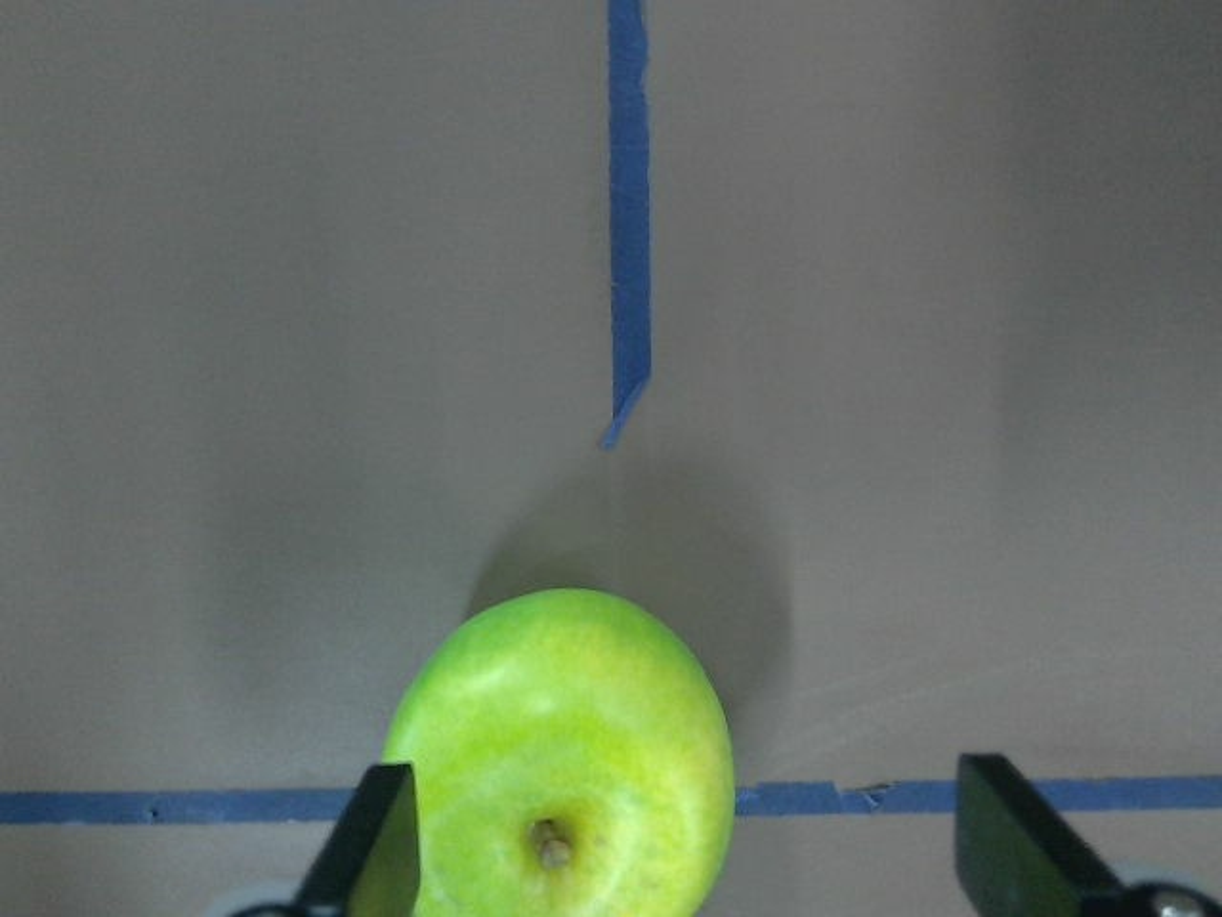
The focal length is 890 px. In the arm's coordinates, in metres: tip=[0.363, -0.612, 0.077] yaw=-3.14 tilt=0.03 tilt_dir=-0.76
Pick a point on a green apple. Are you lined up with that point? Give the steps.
Green apple: pixel (562, 734)
Spot straight below the gripper: (676, 739)
Error right in the image ≈ -0.023 m
Error up in the image ≈ 0.002 m
Image right, in the arm's axes = (cos(yaw), sin(yaw)) = (cos(-3.14), sin(-3.14)) = (-1.000, -0.002)
Image up, in the arm's axes = (-sin(yaw), cos(yaw)) = (0.002, -1.000)
Move = error right × image right + error up × image up = -0.023 × (-1.000, -0.002) + 0.002 × (0.002, -1.000) = (0.023, -0.002) m
Target = tip + move = (0.363, -0.612) + (0.023, -0.002) = (0.386, -0.614) m
Distance to move = √(0.023² + (-0.002)²) = 0.023 m
Lined up (within 0.02 m)? 0.023 ≥ 0.02, so no
